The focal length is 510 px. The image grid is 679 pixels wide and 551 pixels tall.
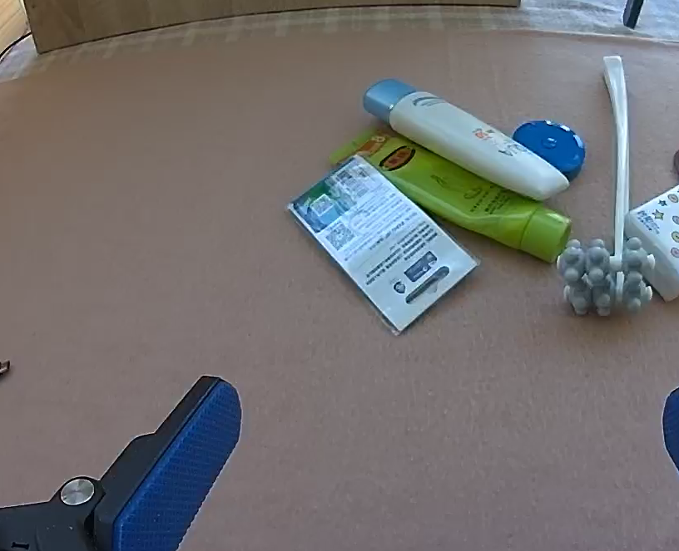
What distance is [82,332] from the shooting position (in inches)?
11.35

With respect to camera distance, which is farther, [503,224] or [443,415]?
[503,224]

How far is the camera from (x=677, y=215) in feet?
0.786

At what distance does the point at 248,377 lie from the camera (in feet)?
0.853

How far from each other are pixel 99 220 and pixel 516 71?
33.5cm

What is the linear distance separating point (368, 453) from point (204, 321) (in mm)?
116

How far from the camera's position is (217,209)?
0.325 meters

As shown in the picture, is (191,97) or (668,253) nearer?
(668,253)

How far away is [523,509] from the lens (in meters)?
0.205

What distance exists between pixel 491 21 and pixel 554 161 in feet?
0.655

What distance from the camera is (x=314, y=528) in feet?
0.708

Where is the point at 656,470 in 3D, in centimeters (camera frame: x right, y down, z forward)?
(14.6, 9.9, 19.9)

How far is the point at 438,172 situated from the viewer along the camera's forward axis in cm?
30.2

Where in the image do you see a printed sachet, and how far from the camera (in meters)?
(381, 240), 0.281 meters

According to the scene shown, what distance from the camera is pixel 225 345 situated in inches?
10.69

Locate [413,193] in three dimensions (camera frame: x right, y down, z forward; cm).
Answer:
(4.3, -4.8, 29.4)

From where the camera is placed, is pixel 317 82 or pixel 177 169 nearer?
pixel 177 169

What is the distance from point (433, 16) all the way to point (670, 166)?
25.5 cm

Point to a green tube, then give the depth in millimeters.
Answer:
(466, 195), 288 millimeters

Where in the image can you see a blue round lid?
(550,142)
